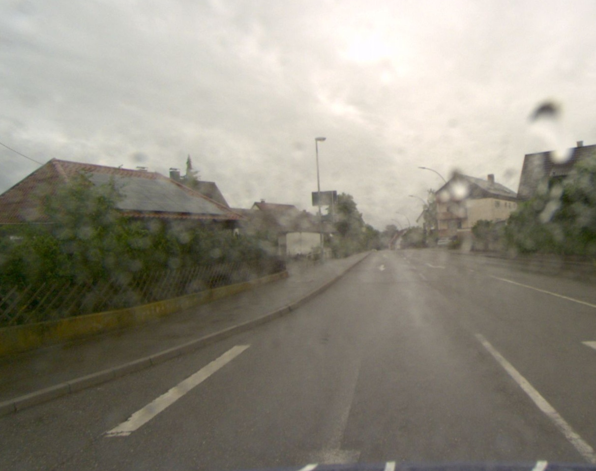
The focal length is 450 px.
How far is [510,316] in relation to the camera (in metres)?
8.22

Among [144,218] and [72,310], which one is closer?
[72,310]

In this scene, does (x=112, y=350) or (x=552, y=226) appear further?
(x=552, y=226)

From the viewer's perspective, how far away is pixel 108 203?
518 inches

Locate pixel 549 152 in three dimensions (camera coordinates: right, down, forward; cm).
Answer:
(2333, -771, 3751)

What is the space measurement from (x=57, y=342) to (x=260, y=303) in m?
4.66

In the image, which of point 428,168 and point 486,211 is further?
point 486,211

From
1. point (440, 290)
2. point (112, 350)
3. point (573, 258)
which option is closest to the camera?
point (112, 350)

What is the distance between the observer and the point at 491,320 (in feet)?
25.9

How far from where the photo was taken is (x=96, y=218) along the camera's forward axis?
41.9 feet

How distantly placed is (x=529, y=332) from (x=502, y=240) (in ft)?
88.8

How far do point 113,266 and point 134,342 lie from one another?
1.64 metres

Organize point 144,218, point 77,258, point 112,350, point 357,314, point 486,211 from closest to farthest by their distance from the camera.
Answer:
point 112,350 → point 77,258 → point 357,314 → point 144,218 → point 486,211

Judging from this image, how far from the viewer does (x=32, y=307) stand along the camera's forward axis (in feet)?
24.8

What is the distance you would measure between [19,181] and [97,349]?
14873mm

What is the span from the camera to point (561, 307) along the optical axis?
8.62 meters

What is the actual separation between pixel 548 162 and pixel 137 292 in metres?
38.4

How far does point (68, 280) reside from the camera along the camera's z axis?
825 centimetres

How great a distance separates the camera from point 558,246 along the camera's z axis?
2229cm

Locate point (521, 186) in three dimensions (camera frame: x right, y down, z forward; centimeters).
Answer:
(2001, -442, 3661)

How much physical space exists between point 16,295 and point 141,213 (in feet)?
36.7

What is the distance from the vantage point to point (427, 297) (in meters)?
11.4

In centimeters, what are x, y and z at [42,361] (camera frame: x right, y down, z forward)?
(-352, 181, 739)
